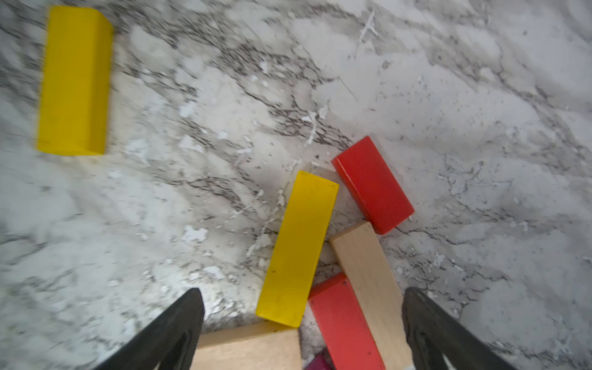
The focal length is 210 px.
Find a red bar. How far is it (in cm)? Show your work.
Location: (343, 324)
Opposite edges: (323, 337), (365, 320)
Size in pixels = √((365 − 323)² + (337 − 320)²) = 45 px
True size ≈ 3.0 cm
Distance from the camera = focal length × true size / size in pixels = 210 × 3.0 / 45 = 14.0 cm
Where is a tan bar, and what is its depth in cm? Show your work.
Location: (367, 282)
Opposite edges: (360, 306), (399, 289)
Size in pixels = √((399 − 360)² + (306 − 289)²) = 43 px
True size ≈ 2.9 cm
Distance from the camera = focal length × true size / size in pixels = 210 × 2.9 / 43 = 14.2 cm
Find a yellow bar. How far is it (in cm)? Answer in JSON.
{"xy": [297, 248], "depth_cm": 13.6}
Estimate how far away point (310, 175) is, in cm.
14.1
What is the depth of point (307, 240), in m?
0.138
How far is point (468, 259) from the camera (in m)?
0.161
